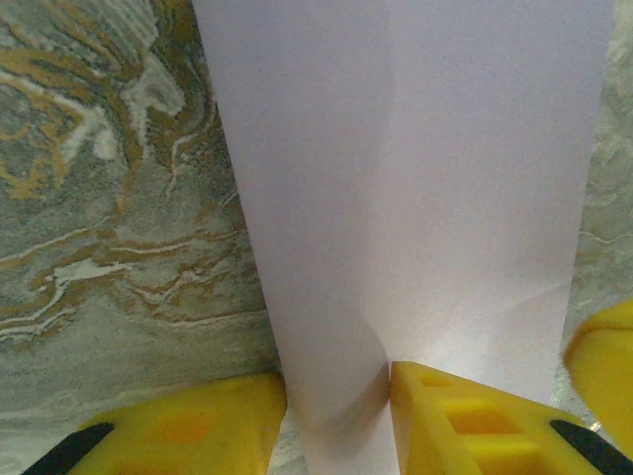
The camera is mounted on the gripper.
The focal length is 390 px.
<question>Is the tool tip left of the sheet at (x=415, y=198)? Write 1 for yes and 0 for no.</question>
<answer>1</answer>
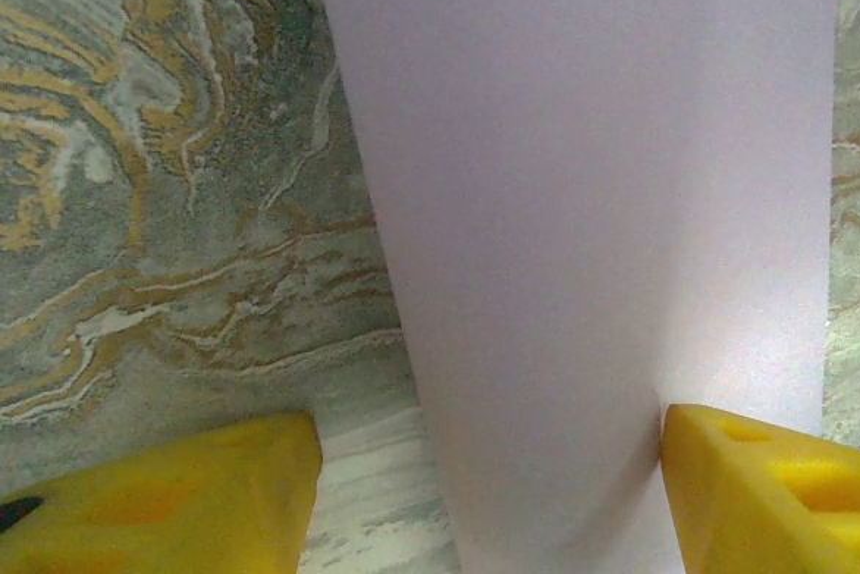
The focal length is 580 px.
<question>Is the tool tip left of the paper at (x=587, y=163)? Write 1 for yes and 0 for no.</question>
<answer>1</answer>
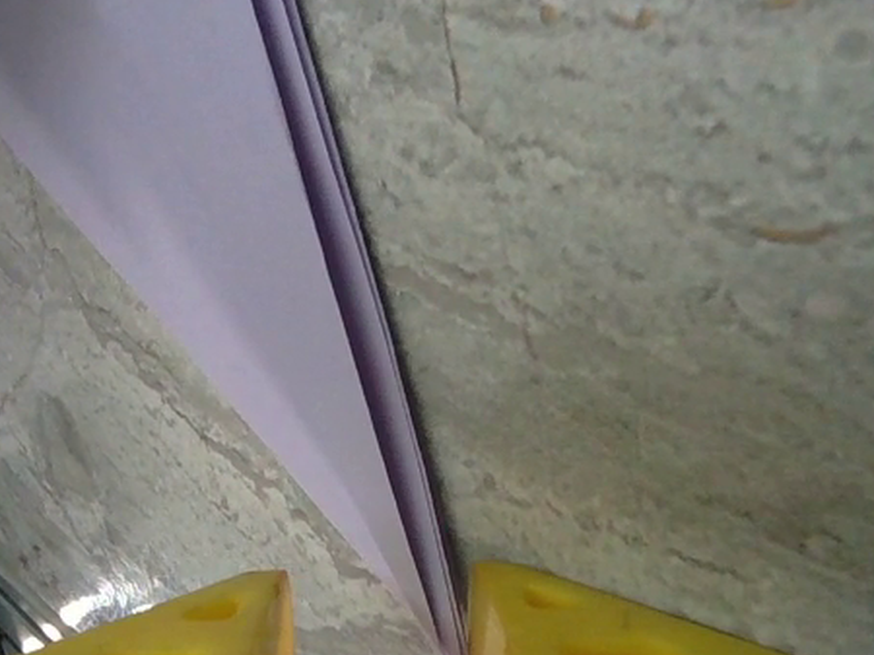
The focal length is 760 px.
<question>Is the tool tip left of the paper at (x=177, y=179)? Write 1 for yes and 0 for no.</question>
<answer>0</answer>
